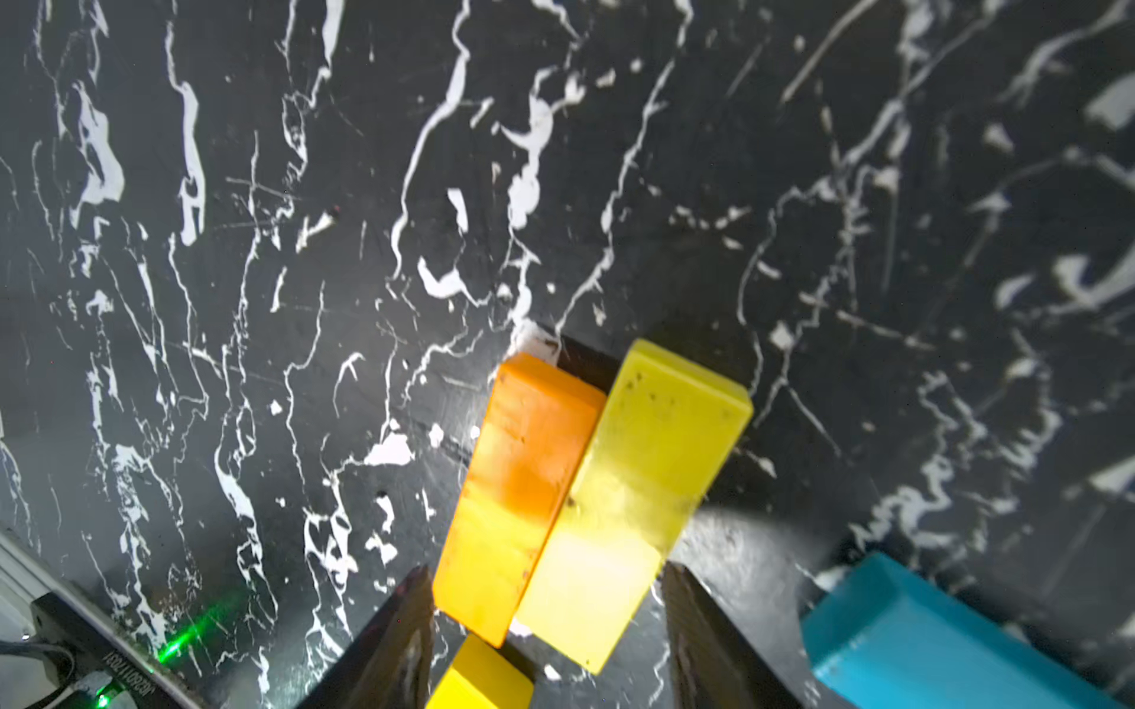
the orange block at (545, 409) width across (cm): 2.7
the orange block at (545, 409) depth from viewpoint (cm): 9.9
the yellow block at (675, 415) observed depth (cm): 8.9
